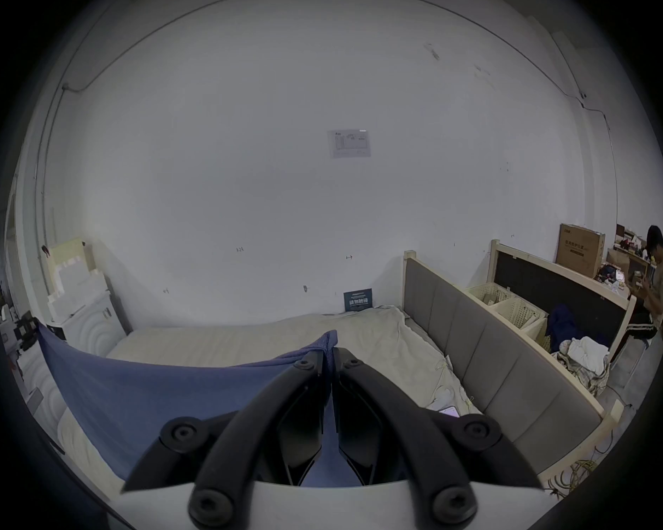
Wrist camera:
Can you tell how far point 488,269 is from the camera? No need to be exact. Use a full sentence.
Answer: The camera is separated from point 488,269 by 1286mm.
Not the pixel distance, the real one: how far is point 462,135 from point 306,297? No need to be exact. Use a full sentence.
Answer: Going straight from point 462,135 to point 306,297 covers 1473mm.
Is point 313,214 or is point 317,309 the farther one from the camera? Use a full sentence.
Answer: Of point 313,214 and point 317,309, the more remote from the camera is point 317,309.
How much distance lies between point 313,214 and point 298,286, point to point? No need to be exact. Use a full sentence.
Answer: distance from point 313,214 to point 298,286 is roughly 415mm
Length of the straight line joining point 425,165 and point 488,269? No need to be exact. Use a full sentence.
Answer: The straight-line distance between point 425,165 and point 488,269 is 975mm.
